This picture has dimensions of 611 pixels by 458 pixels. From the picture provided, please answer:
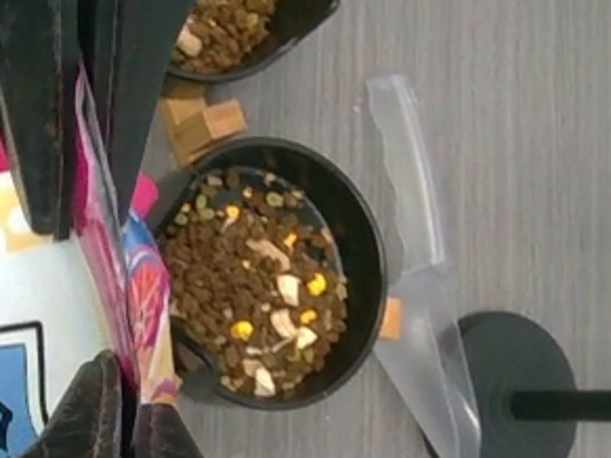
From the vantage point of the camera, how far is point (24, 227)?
0.158 metres

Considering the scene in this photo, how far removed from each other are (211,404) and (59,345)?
0.304 m

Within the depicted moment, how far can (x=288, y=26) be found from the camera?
463 mm

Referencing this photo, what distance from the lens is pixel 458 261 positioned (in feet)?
1.842

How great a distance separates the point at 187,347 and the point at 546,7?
0.373 m

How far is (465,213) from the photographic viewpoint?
571mm

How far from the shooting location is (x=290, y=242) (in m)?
0.463

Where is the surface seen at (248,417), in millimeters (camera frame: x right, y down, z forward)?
(-30, 98, 469)

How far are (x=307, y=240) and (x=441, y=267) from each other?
0.269ft

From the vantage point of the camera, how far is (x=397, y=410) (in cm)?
52.3

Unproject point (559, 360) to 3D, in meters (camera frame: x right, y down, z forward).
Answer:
(0.149, 0.080, 0.570)

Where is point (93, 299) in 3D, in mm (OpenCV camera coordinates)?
(-36, 12, 151)

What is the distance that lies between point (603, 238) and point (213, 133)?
1.012 feet

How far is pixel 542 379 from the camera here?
55.9 centimetres

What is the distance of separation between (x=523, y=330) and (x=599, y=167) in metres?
0.141

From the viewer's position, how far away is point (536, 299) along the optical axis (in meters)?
0.591

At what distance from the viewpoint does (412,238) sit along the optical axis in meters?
0.523
